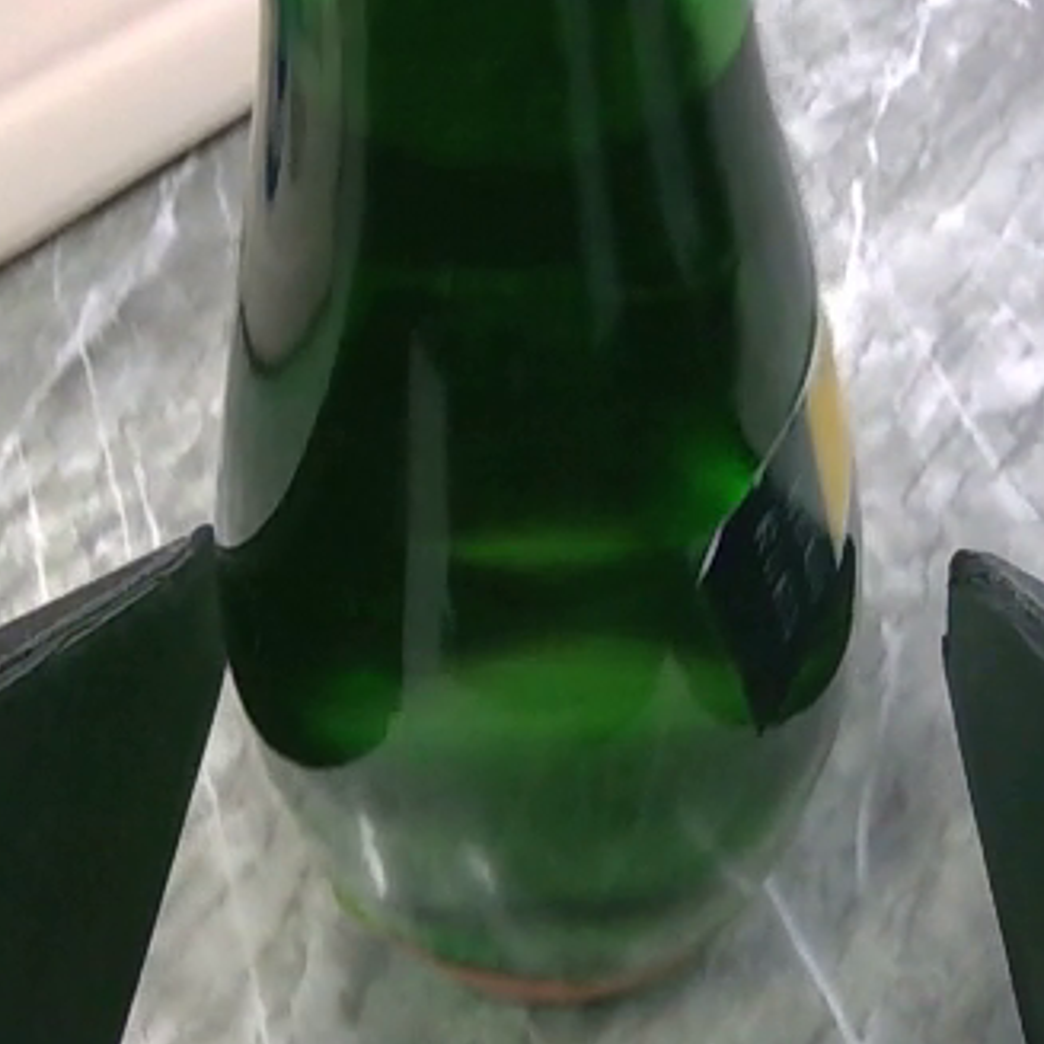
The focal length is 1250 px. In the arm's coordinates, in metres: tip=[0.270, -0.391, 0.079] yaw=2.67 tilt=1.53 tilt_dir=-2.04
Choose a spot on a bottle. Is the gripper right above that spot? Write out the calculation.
Bottle: pixel (544, 515)
Going straight down, the gripper lands at: (579, 774)
Error right in the image ≈ -0.002 m
Error up in the image ≈ -0.028 m, ignoring height (the point only appears above the landing spot because of the viewpoint)
Image right, in the arm's axes = (cos(yaw), sin(yaw)) = (cos(2.67), sin(2.67)) = (-0.891, 0.454)
Image up, in the arm's axes = (-sin(yaw), cos(yaw)) = (-0.454, -0.891)
Move = error right × image right + error up × image up = -0.002 × (-0.891, 0.454) + (-0.028) × (-0.454, -0.891) = (0.014, 0.024) m
New position = tip + move = (0.270, -0.391) + (0.014, 0.024) = (0.284, -0.367) m
Distance to move = √(0.014² + 0.024²) = 0.028 m
Lined up (within 0.02 m)? 0.028 ≥ 0.02, so no
